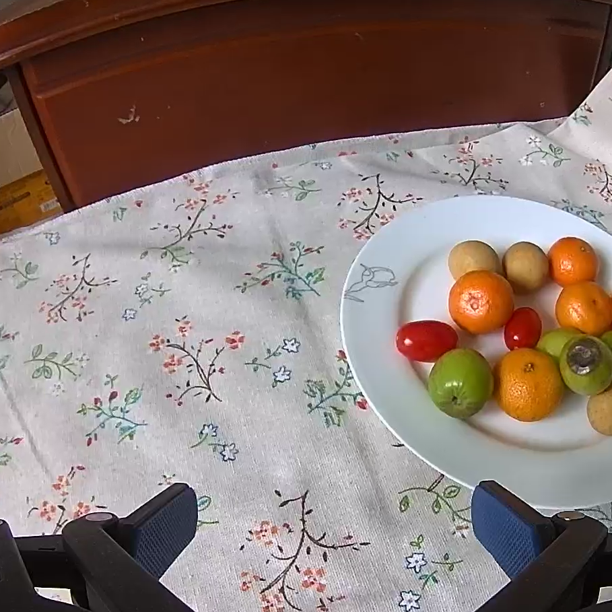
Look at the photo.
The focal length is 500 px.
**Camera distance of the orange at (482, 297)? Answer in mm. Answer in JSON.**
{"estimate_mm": 239}

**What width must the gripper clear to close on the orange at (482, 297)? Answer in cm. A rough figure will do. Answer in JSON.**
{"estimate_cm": 3}

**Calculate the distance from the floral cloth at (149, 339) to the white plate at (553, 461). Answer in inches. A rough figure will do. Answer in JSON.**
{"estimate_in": 9}

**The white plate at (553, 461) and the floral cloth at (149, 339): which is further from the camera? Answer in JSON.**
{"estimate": "floral cloth"}

